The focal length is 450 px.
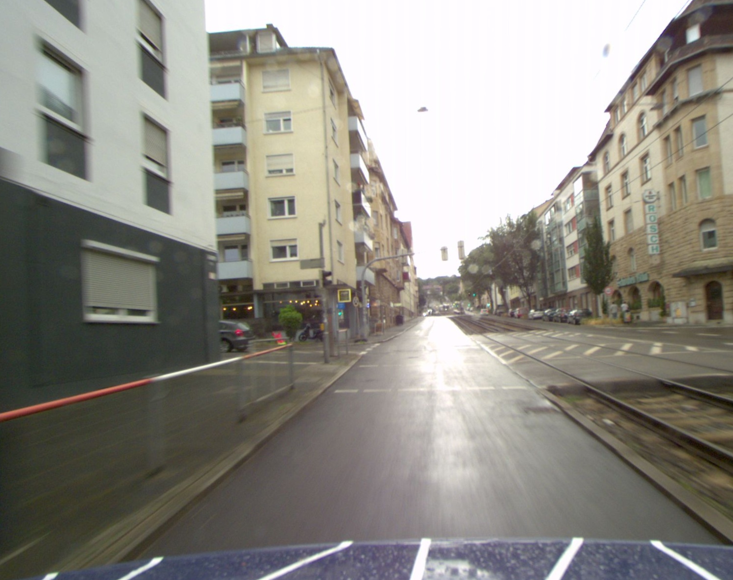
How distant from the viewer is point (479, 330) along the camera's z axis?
79.9ft

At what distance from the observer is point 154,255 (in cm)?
1128

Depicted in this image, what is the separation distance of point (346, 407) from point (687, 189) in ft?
99.8

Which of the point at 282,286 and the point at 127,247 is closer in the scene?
the point at 127,247

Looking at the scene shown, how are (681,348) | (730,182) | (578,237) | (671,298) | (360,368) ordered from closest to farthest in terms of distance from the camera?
(681,348) → (360,368) → (730,182) → (671,298) → (578,237)

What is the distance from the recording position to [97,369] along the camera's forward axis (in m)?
9.12

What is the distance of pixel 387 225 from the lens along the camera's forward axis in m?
58.9

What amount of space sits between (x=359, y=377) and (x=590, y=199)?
45586 mm

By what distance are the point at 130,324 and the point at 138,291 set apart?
76cm

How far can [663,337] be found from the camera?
13024 mm

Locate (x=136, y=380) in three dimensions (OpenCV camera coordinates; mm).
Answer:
(-4778, 1946, 10218)

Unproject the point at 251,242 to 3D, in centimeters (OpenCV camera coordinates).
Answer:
(-701, -289, 3002)

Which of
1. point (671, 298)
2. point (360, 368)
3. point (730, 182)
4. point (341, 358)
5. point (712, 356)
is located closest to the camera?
point (712, 356)

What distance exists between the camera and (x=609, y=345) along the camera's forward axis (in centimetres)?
1177

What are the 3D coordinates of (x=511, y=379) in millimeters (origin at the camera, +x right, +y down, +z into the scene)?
(2822, 1727, 8241)

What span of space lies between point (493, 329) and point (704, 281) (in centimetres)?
1459

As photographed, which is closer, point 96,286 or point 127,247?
point 96,286

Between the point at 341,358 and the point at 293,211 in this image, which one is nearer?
the point at 341,358

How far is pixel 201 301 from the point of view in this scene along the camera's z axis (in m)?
13.1

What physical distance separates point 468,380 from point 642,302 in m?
32.7

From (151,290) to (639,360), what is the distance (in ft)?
36.1

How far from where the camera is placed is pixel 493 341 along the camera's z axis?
1686 cm

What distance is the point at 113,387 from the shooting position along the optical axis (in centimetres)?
959
